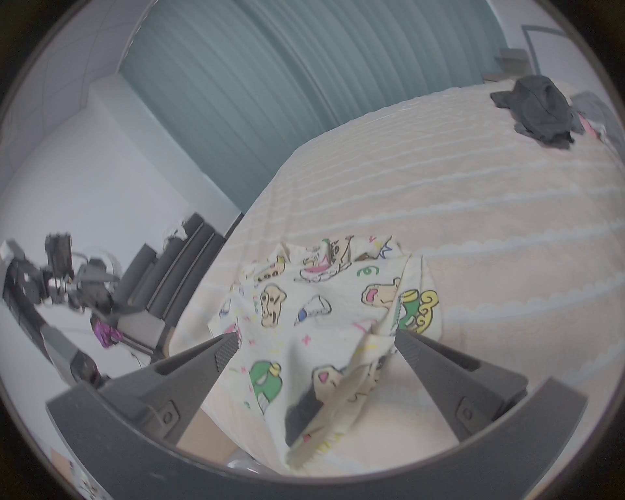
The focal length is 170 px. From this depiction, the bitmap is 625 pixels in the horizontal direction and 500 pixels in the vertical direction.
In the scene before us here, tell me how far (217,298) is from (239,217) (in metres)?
2.137

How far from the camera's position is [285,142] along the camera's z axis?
143.9cm

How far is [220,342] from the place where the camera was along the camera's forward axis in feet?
0.242

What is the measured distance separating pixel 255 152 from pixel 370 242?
183.7cm

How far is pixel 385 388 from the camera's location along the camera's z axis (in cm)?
10.9

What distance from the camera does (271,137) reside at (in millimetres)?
1415

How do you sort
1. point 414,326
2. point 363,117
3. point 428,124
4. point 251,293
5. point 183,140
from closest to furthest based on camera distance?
point 414,326, point 251,293, point 428,124, point 363,117, point 183,140

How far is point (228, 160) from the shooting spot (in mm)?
1667

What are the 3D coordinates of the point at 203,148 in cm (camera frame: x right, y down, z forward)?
(-123.6, -115.3, 153.0)

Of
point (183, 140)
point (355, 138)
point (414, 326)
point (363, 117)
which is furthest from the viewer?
point (183, 140)

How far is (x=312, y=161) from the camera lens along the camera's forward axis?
703mm

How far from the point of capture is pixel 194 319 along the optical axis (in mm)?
388

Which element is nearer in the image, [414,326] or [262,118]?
[414,326]

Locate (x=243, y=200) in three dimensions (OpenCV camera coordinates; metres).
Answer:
(-0.934, -0.674, 2.140)

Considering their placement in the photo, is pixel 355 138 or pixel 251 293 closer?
pixel 251 293

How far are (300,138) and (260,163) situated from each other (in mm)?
544

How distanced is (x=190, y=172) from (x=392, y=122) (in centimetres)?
214.6

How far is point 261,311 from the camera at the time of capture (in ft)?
0.649

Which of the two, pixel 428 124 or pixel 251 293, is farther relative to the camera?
pixel 428 124

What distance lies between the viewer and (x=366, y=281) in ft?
0.506

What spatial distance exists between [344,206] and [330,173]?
0.219 m

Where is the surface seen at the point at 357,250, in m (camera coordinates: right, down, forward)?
(0.053, 0.000, 0.194)

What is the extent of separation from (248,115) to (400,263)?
1.804m
